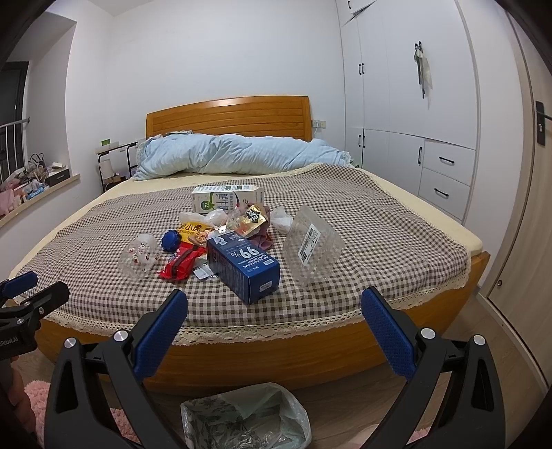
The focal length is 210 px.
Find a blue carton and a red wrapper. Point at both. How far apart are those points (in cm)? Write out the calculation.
Blue carton: at (242, 265), depth ~ 32.8 cm
Red wrapper: at (179, 268), depth ~ 37.7 cm
Gap in the image plane ~ 13.5 cm
Depth gap = 37.7 - 32.8 = 4.9 cm
Distance = sqrt(gap in the image plane**2 + depth gap**2) = sqrt(13.5**2 + 4.9**2) = 14.4 cm
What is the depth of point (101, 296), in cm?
30.8
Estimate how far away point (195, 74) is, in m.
1.77
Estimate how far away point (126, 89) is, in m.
1.64
